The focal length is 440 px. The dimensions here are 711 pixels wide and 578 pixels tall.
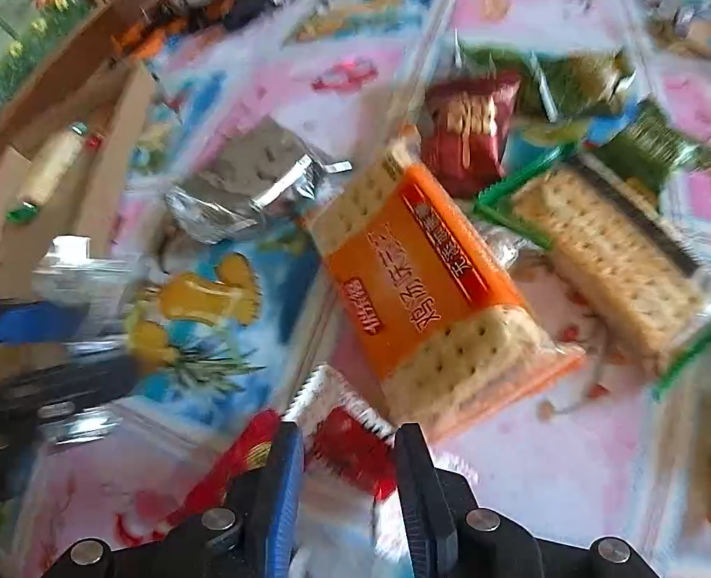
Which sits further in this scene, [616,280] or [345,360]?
[345,360]

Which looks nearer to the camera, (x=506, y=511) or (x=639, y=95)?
(x=506, y=511)

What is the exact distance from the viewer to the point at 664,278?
13.4 centimetres

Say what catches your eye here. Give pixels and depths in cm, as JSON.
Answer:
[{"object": "green-trimmed cracker pack", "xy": [615, 256], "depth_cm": 14.4}, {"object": "orange cracker pack", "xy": [437, 293], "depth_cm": 14.3}]

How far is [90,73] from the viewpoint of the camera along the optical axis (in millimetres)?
1031

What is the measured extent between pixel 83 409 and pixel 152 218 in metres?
0.172

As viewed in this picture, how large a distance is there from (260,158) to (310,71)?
12.0 cm

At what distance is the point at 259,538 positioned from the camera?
7.1cm

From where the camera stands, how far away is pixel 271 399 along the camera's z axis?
179 millimetres

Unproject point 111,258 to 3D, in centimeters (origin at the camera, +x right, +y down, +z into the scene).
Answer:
(-16.6, -2.3, 26.5)

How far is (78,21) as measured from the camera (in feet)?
3.170

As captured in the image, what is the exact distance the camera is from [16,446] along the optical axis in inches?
3.77

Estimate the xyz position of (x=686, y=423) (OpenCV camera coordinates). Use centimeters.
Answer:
(12.4, 4.7, 12.3)

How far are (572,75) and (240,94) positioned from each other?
238 mm

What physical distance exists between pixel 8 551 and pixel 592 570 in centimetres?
31.9

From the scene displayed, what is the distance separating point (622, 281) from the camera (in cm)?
13.9

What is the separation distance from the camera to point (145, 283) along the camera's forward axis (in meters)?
0.240

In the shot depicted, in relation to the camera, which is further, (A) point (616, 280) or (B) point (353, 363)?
(B) point (353, 363)
